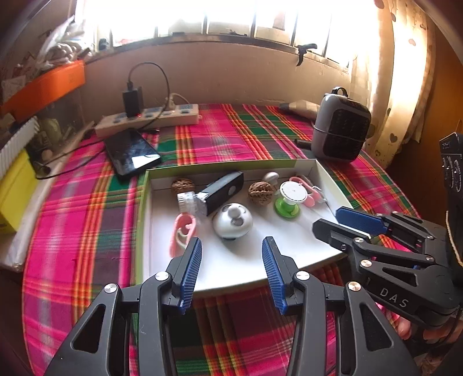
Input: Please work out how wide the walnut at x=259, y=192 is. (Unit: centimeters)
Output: 3.1
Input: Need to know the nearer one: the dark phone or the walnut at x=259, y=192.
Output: walnut
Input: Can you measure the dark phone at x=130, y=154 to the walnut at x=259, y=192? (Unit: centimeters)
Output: 22.3
